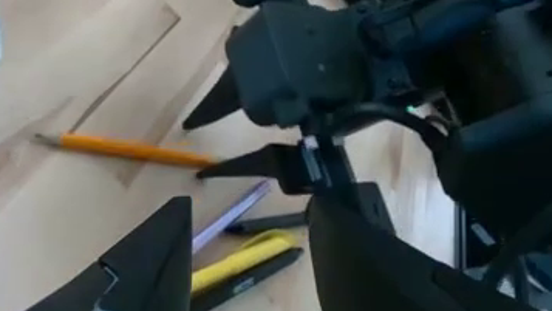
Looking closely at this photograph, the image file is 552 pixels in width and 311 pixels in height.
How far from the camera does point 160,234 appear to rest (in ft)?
0.28

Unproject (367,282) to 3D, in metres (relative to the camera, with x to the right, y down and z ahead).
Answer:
(0.013, 0.019, 0.079)

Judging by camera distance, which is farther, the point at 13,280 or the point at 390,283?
the point at 13,280

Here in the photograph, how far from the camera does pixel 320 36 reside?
0.759 ft

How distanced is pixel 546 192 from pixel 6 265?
0.22 metres

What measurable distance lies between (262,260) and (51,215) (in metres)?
0.14

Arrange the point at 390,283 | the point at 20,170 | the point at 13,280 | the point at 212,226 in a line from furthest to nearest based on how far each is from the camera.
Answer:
the point at 212,226
the point at 20,170
the point at 13,280
the point at 390,283

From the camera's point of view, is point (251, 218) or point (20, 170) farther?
point (251, 218)

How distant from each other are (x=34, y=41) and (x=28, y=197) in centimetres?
9.4

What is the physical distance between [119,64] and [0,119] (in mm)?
90

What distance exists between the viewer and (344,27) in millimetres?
244

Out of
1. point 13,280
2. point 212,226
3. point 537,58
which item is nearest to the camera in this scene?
point 537,58

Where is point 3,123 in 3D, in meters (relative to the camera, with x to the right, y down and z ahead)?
(-0.137, -0.016, 0.236)

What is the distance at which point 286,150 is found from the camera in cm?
27.4

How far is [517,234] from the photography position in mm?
203

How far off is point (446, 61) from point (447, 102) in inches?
0.83

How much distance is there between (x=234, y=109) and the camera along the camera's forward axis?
304mm

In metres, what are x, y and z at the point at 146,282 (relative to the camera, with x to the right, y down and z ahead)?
(-0.018, 0.017, 0.067)

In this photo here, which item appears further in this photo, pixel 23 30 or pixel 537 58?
pixel 23 30

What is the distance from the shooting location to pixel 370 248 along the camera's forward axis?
0.08 m

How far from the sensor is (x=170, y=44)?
351 mm

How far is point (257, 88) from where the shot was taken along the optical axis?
0.22 meters

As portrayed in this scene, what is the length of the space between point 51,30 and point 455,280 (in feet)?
0.90
